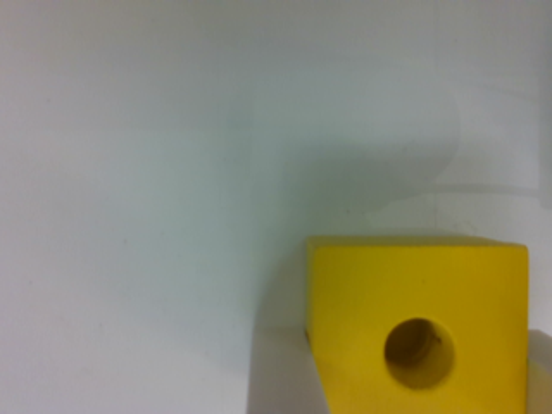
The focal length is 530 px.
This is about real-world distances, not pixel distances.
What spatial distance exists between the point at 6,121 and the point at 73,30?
1.15 inches

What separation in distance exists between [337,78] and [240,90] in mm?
26

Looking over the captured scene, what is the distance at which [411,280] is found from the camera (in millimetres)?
113

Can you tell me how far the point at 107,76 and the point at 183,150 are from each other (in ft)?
0.089

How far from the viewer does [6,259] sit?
0.139 m

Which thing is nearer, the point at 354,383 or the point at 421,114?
the point at 354,383

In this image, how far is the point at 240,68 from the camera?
0.139 meters

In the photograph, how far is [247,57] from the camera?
0.455ft

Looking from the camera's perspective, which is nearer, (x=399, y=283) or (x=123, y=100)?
(x=399, y=283)

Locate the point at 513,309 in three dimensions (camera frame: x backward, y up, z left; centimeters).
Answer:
(-11.4, -2.2, -5.1)

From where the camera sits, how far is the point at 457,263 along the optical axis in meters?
0.114

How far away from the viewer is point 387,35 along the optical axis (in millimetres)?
140

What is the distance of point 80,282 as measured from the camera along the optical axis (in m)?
0.140

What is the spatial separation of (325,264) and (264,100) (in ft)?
0.163

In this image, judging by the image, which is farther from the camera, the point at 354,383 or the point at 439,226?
the point at 439,226

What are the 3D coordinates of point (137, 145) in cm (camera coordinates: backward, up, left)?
(-13.9, 1.6, 3.7)

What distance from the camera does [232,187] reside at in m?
0.140

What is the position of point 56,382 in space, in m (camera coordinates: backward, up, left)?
(-0.140, -0.046, 0.058)

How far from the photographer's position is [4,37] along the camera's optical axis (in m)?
0.137

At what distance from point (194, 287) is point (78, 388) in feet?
0.132

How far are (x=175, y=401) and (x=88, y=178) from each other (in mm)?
63
